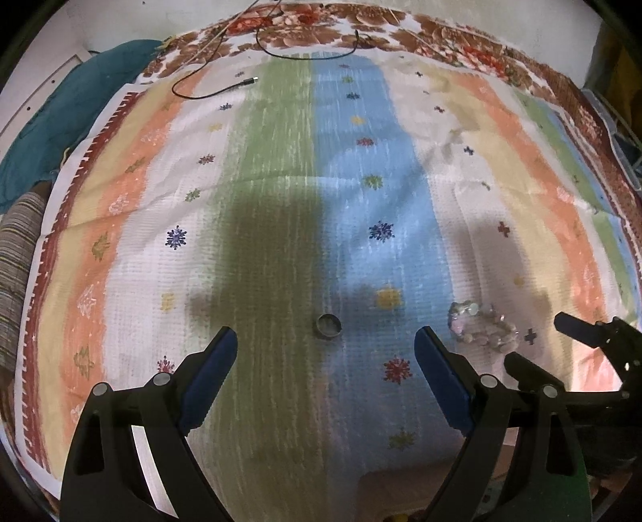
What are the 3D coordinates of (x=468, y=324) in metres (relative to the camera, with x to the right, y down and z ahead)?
(0.120, 0.050, 0.178)

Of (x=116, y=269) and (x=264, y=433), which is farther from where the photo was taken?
(x=116, y=269)

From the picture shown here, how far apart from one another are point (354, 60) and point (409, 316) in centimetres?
47.3

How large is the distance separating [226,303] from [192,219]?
92 millimetres

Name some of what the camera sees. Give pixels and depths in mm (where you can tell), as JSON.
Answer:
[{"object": "teal cushion", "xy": [60, 133]}, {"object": "black cable", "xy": [225, 86]}, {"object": "small dark ring", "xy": [328, 325]}, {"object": "colourful striped cloth", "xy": [281, 181], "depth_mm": 229}, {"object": "striped fabric roll", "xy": [18, 261]}]

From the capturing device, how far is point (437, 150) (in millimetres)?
253

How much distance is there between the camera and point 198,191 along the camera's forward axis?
22.7cm

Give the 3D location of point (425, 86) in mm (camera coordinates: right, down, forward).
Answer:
(178, -318, 327)

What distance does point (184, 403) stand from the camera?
6.3 centimetres

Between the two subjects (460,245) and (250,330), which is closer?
(250,330)

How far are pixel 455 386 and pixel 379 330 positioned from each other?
10.7cm

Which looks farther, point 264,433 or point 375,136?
point 375,136

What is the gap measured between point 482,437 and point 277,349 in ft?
0.487

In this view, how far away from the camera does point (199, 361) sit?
0.278 feet

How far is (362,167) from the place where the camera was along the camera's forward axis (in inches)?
9.44

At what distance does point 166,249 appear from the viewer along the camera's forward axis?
0.195 metres

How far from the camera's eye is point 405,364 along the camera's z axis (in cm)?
17.1

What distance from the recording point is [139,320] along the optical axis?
17.1 cm
